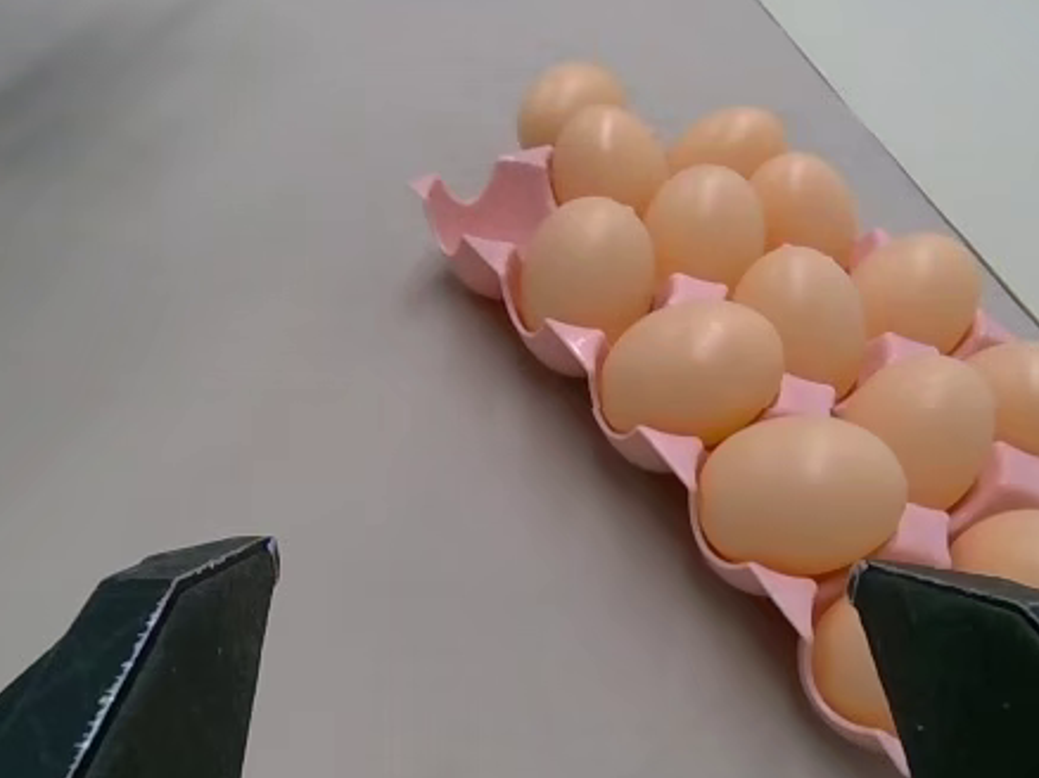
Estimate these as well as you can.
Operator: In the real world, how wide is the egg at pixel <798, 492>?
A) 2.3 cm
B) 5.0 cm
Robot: B) 5.0 cm
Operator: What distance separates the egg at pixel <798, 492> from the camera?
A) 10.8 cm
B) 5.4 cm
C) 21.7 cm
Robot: C) 21.7 cm
